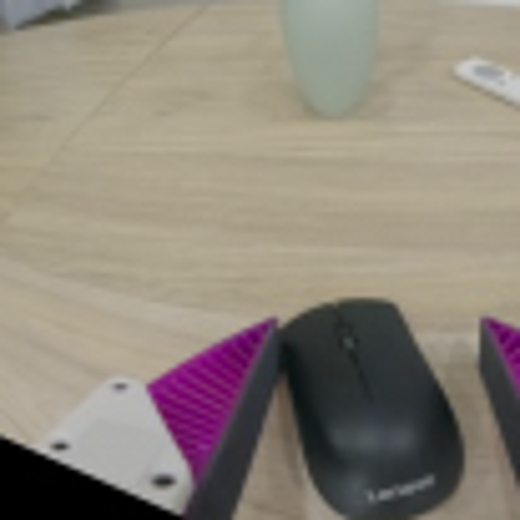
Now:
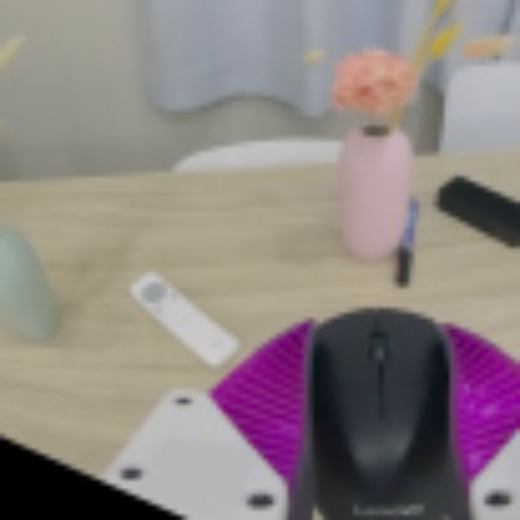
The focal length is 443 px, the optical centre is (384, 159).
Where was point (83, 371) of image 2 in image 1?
[416, 138]
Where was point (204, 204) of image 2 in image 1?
[493, 23]
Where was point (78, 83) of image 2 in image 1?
out of view
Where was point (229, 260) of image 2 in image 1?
out of view
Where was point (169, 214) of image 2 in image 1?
[458, 27]
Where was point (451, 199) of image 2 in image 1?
out of view
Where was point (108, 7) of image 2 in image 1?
out of view
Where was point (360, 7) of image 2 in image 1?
out of view
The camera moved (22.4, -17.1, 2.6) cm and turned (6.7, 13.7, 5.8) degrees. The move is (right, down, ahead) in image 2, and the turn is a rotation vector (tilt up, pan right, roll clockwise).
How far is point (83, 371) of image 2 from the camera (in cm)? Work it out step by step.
Same point in image 1: (416, 138)
Lens distortion: too large to triangulate
Depth ≈ 29.9 cm
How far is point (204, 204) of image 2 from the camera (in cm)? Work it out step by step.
Same point in image 1: (493, 23)
Lens distortion: too large to triangulate
Depth ≈ 53.6 cm
